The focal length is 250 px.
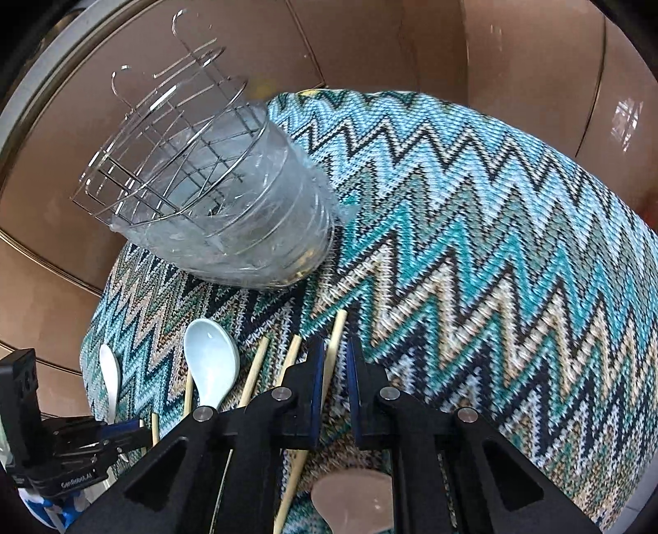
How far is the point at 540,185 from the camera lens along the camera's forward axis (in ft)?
0.458

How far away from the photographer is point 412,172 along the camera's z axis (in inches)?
6.95

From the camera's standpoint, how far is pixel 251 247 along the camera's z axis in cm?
11.8

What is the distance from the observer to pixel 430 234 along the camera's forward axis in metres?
0.153

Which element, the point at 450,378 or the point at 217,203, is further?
the point at 450,378

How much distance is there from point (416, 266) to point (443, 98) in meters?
0.783

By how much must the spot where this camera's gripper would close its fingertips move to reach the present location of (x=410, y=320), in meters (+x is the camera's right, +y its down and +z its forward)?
(0.041, -0.014, 0.007)

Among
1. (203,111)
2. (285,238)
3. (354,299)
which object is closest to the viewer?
(285,238)

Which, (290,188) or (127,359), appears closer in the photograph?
(290,188)

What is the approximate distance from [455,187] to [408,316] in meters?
0.102

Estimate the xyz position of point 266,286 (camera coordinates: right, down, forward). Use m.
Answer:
(-0.045, 0.004, 0.162)

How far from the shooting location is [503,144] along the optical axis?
6.36 inches

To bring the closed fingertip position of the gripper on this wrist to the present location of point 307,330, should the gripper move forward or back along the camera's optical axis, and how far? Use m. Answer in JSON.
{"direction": "forward", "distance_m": 0.022}

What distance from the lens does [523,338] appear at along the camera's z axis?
0.361 ft

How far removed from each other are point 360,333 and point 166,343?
169mm

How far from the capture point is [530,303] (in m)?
0.116

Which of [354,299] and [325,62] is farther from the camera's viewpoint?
[325,62]

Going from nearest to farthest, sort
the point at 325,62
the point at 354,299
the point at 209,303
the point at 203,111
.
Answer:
the point at 354,299 → the point at 209,303 → the point at 203,111 → the point at 325,62

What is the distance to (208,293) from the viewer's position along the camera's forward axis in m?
0.187

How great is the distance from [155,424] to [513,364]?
10.48 inches

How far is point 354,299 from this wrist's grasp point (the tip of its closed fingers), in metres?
0.034

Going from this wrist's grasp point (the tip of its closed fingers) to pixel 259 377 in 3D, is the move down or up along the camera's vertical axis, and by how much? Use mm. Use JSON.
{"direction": "down", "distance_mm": 26}

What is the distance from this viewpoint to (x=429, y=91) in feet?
1.784

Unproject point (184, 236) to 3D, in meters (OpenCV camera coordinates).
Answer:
(-0.072, -0.021, 0.105)

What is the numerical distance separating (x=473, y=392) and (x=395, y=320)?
0.199 feet

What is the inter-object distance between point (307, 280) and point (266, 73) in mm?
365

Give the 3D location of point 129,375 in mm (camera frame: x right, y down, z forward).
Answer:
(-212, 99, 183)
